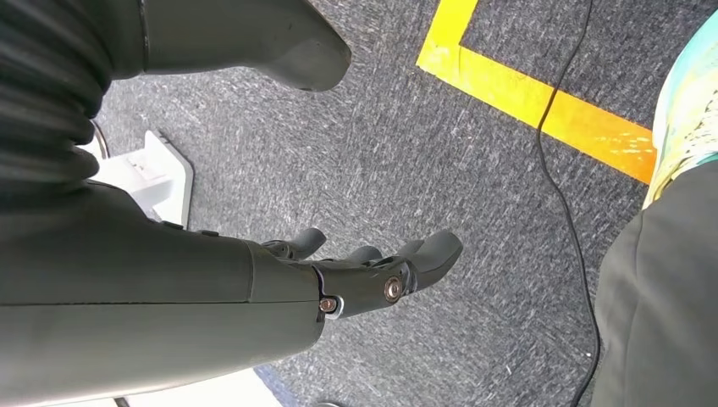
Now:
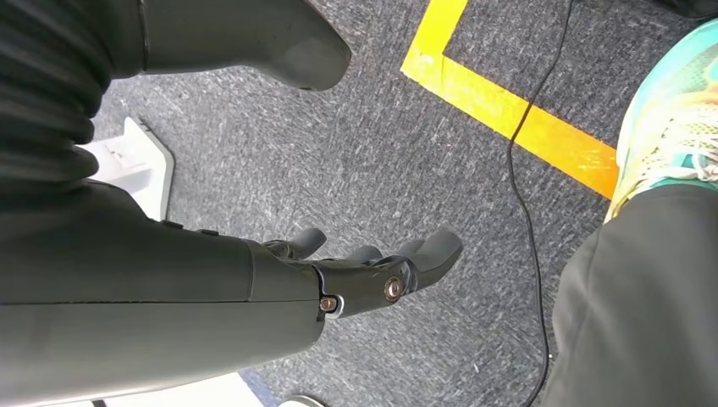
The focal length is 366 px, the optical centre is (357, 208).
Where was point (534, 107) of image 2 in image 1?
[560, 92]
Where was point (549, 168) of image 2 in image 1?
[579, 155]
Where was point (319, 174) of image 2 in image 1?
[337, 175]
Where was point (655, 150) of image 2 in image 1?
[699, 125]
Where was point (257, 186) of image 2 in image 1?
[276, 191]
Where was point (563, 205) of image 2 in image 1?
[595, 193]
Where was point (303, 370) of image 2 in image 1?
[328, 377]
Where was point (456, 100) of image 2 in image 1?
[476, 90]
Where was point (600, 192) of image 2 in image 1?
[636, 176]
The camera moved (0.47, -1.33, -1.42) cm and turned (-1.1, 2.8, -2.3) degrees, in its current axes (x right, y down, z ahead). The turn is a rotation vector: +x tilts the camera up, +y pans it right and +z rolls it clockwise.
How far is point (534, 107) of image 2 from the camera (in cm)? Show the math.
Same point in image 1: (560, 92)
Lens distortion: small
Without the rotation = (560, 92) rotated by (1.1, -2.8, 2.3) degrees = (543, 95)
Shift in y = 95 − 107 = -12 px
Pixels from centre = 95 − 208 = -113 px
Depth = (focal length × move down − pixels from centre × move ahead) / shift = (366 × (-1.33) − (-113) × (-1.42)) / (-12) = (-486.78 − 160.46) / (-12) = -647.24 / (-12) = 53.9 cm
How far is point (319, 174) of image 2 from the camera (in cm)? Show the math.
Same point in image 1: (337, 175)
Lens distortion: small
Without the rotation = (337, 175) rotated by (1.1, -2.8, 2.3) degrees = (320, 167)
Shift in y = 167 − 174 = -7 px, too small to triangulate
Depth by eye ≈ 81.7 cm
